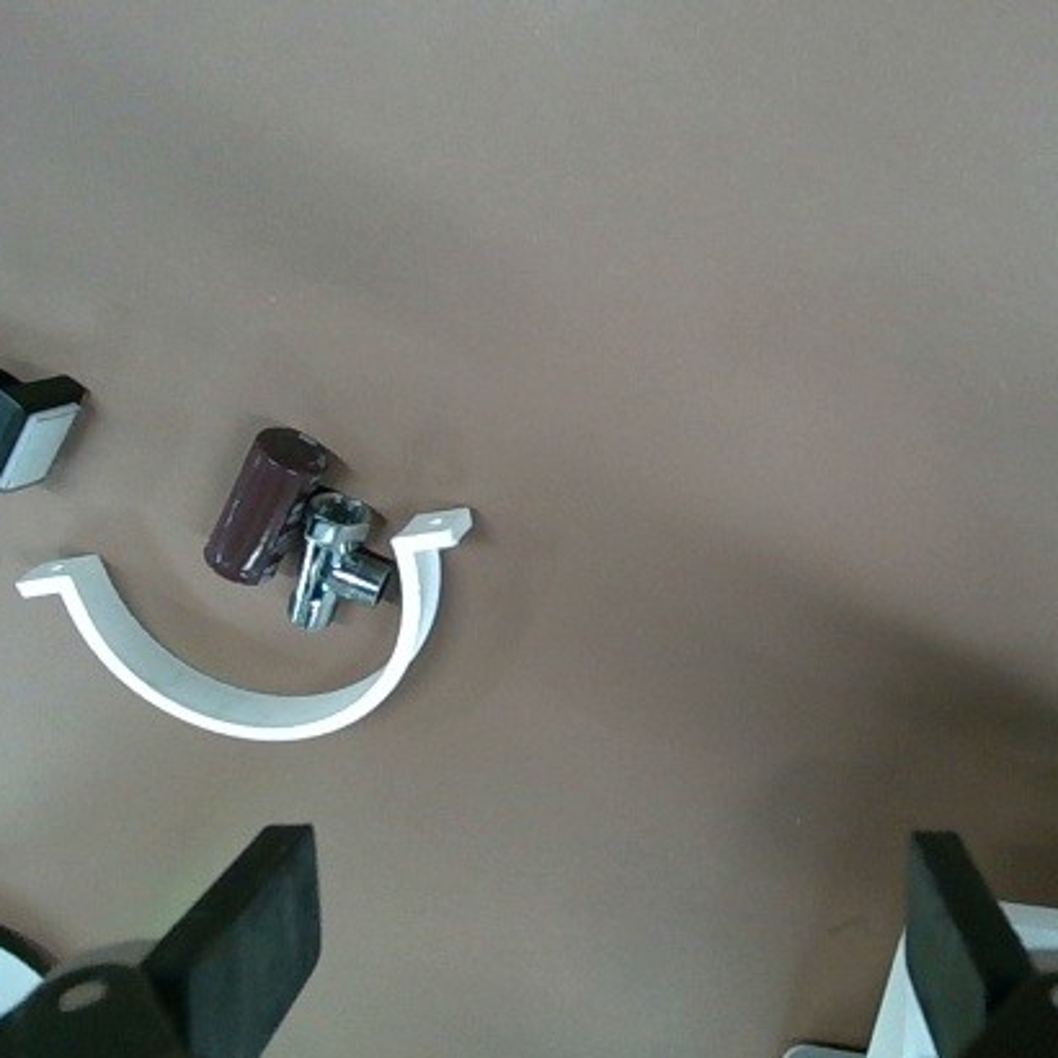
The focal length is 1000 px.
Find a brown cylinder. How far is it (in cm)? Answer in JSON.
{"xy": [259, 501], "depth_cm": 39.3}
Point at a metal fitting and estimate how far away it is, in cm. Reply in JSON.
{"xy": [331, 568], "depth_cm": 41.0}
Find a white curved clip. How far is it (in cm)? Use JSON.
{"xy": [259, 716], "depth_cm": 44.8}
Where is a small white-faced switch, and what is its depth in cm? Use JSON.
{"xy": [3, 421], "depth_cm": 38.3}
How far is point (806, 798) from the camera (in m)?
0.454
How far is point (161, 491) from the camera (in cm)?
42.3
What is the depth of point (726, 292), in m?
0.370
